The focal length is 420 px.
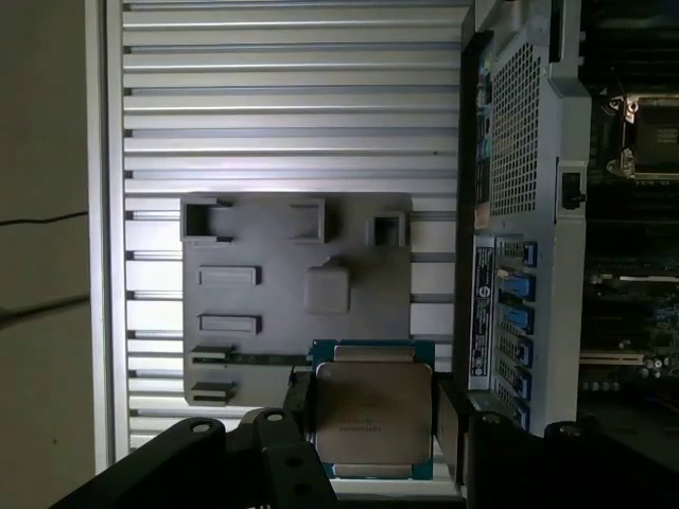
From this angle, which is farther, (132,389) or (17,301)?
(17,301)

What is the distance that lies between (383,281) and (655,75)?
299 mm

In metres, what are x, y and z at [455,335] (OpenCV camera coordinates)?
(0.106, 0.070, 0.386)

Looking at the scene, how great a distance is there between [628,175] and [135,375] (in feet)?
1.650

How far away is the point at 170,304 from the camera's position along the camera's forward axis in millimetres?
413

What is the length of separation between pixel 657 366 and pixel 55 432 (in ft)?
5.165

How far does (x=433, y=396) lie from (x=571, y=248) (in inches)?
5.04

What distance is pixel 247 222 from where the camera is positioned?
39.9cm

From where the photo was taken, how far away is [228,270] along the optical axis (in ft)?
1.288

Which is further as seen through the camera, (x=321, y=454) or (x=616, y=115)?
(x=616, y=115)

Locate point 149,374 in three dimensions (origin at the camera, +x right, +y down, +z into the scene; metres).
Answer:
(-0.192, 0.116, 0.418)

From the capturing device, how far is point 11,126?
1.246 metres

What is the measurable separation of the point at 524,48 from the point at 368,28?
169 millimetres

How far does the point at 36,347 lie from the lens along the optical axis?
4.227 feet

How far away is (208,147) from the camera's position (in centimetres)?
40.3

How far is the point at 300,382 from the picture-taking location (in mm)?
146

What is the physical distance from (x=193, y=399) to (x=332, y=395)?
279mm

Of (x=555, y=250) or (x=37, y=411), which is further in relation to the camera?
(x=37, y=411)

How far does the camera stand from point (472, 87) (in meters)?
0.369

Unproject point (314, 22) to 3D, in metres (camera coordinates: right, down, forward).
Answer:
(-0.024, -0.223, 0.392)

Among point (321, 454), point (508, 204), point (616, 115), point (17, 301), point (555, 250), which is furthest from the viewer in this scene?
point (17, 301)

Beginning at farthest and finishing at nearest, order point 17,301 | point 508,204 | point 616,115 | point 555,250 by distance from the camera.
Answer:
point 17,301 > point 616,115 > point 508,204 > point 555,250

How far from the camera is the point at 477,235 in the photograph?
378 mm
